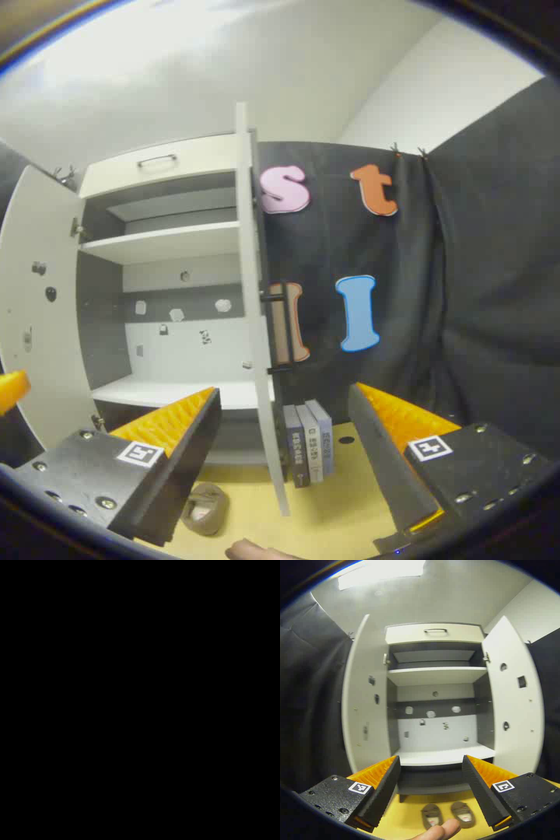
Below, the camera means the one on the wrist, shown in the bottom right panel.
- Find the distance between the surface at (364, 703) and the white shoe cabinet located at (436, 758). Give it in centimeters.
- Estimated: 40.7 cm.
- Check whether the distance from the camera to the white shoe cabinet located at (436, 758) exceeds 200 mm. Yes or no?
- Yes.
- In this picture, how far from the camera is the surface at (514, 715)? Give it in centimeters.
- 31.9 cm or so.
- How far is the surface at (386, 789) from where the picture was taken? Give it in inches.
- Somewhere near 3.2 in.
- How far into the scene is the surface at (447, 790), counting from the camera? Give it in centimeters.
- It's roughly 40.5 cm from the lens.
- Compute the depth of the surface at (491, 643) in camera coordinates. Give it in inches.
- I'd say 15.6 in.
